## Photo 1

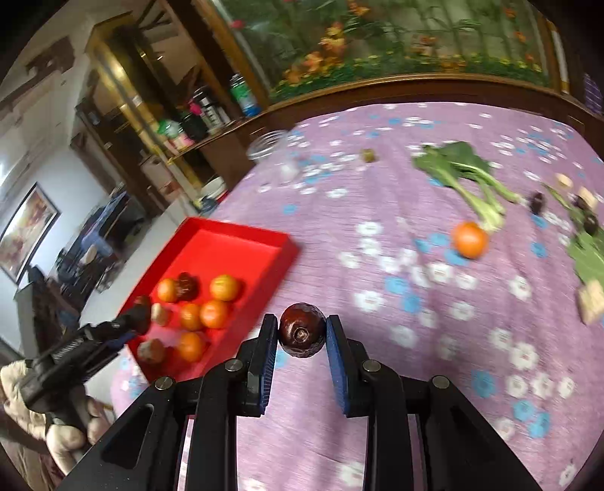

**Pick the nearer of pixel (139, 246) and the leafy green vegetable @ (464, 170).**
the leafy green vegetable @ (464, 170)

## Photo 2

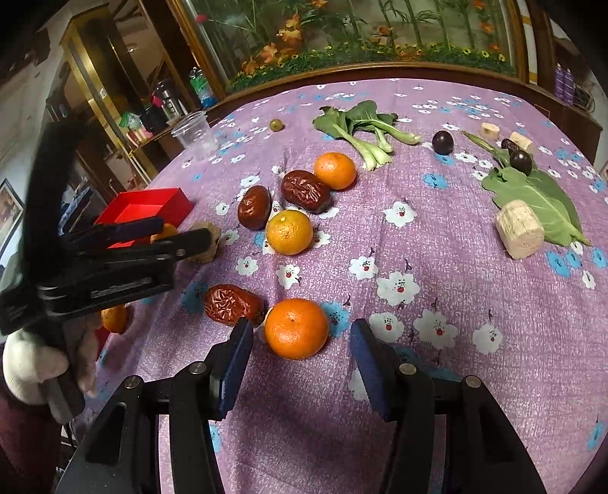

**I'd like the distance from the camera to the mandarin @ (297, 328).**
11 centimeters

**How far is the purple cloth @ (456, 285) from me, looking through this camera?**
12 centimeters

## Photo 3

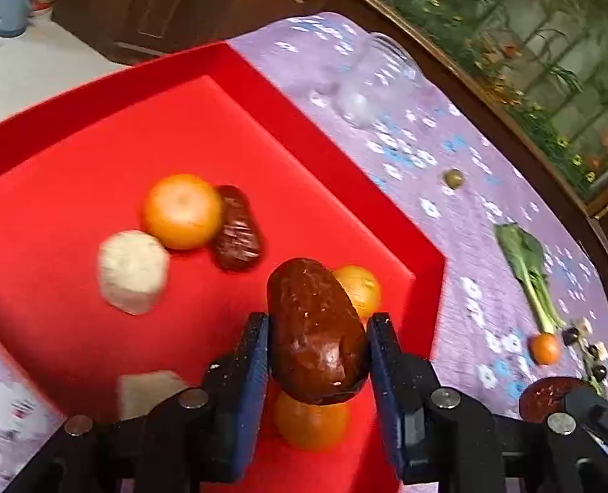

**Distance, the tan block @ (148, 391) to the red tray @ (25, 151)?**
12 centimeters

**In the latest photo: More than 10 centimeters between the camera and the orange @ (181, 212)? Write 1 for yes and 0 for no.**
1

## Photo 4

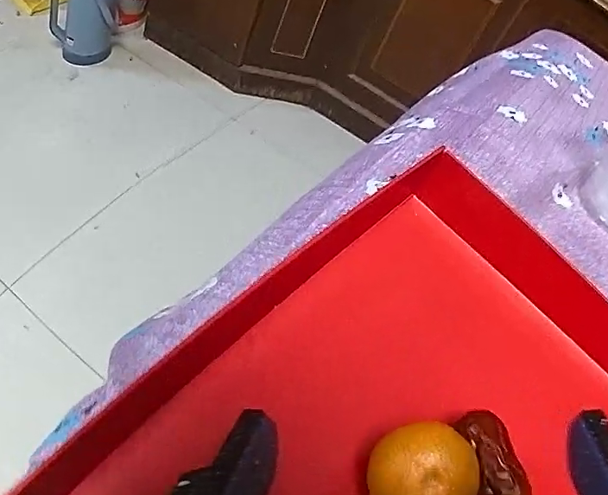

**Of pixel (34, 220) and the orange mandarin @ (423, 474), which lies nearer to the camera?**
the orange mandarin @ (423, 474)

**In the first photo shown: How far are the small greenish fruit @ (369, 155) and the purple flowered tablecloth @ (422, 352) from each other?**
30 centimeters

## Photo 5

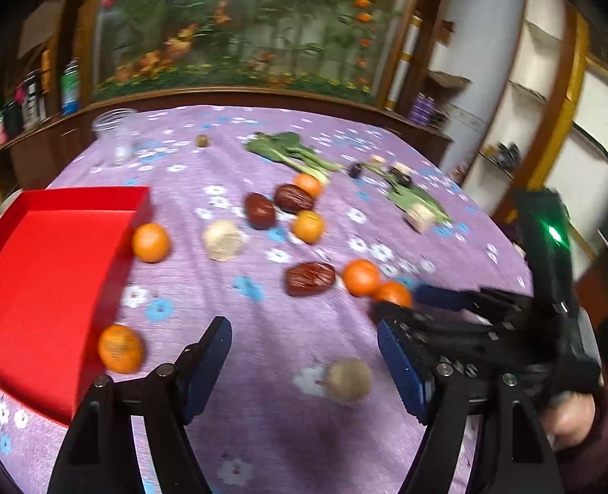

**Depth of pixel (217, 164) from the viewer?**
34 centimeters

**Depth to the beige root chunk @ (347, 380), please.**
13 centimeters

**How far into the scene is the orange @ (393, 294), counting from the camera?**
19 centimeters

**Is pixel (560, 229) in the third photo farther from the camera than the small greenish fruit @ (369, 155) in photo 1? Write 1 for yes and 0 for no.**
1

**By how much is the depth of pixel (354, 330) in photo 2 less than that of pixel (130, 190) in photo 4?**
112 centimeters

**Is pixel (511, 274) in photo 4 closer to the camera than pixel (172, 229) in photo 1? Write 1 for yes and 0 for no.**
1

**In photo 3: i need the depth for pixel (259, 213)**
23 centimeters

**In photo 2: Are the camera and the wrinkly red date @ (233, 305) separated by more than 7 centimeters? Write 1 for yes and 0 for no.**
1

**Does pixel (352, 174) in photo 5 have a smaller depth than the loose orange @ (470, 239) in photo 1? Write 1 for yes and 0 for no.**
0

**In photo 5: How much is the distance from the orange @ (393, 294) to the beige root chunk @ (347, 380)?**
8 centimeters

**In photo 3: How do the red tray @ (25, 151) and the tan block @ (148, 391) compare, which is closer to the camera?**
the tan block

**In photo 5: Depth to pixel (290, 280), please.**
19 centimeters

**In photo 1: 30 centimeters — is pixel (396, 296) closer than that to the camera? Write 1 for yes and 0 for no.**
1

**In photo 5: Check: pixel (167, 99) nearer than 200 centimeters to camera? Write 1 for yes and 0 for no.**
1

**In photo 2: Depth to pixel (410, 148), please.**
22 centimeters

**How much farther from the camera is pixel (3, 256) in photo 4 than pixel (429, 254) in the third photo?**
74 centimeters

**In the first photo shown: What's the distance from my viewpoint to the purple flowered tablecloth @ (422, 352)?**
15 centimeters

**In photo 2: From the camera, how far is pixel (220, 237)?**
22 centimeters

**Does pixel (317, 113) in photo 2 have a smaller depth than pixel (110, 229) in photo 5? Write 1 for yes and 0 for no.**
0

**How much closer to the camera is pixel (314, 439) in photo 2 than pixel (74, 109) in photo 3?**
6 centimeters

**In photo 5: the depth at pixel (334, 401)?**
14 centimeters

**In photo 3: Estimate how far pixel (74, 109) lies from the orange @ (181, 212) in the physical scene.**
8 centimeters

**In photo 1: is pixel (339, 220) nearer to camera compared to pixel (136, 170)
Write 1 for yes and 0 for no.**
1

